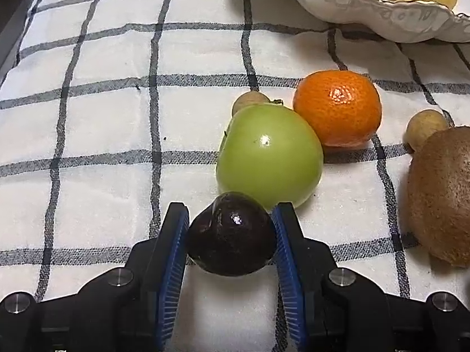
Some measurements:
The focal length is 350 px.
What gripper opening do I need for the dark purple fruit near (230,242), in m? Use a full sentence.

From the image, the width of the dark purple fruit near (230,242) is estimated at 0.03 m.

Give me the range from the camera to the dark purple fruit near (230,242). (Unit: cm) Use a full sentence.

Relative to the camera, the dark purple fruit near (230,242) sits at a depth of 10 cm.

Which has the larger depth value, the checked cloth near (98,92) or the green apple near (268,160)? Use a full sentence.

When the checked cloth near (98,92) and the green apple near (268,160) are compared by camera distance, the farther is the checked cloth.

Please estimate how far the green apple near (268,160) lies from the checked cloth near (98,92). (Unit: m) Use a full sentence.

Taking depth into account, the green apple near (268,160) and the checked cloth near (98,92) are 0.13 m apart.

